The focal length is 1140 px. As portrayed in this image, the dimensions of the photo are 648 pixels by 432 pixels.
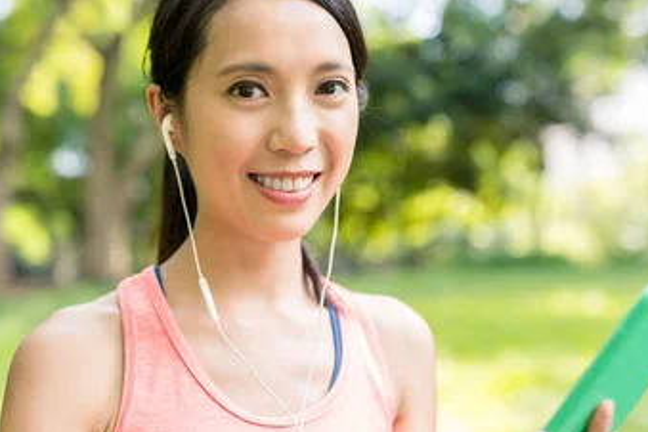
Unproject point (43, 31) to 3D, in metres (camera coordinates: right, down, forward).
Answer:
(-4.71, -3.09, 19.11)

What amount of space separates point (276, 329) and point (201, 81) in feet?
1.32

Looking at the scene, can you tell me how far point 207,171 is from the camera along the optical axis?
1636mm

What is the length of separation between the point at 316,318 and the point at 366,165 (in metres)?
26.6

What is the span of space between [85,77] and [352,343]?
2505 cm

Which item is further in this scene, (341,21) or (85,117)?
(85,117)

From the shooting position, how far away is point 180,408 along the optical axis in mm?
1545

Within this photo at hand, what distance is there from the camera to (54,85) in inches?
1086

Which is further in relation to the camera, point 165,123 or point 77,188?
point 77,188

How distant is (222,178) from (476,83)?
22.8 metres

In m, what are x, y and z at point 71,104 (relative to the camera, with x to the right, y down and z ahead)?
(-6.51, -2.88, 29.39)

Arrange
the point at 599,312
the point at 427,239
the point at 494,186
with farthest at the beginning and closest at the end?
the point at 427,239
the point at 494,186
the point at 599,312

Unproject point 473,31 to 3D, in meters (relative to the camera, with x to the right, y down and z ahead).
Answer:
(3.00, -3.71, 23.06)

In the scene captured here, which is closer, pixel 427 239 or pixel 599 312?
pixel 599 312

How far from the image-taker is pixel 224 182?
1.63 metres

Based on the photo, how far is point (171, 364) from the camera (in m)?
1.58

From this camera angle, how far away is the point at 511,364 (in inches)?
398

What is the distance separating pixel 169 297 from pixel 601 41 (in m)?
22.3

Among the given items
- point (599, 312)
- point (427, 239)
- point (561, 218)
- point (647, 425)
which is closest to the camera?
point (647, 425)

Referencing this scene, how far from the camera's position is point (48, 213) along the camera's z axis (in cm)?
3469

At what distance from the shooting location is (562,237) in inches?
2264

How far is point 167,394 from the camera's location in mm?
1547

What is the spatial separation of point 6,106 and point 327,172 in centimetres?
1935
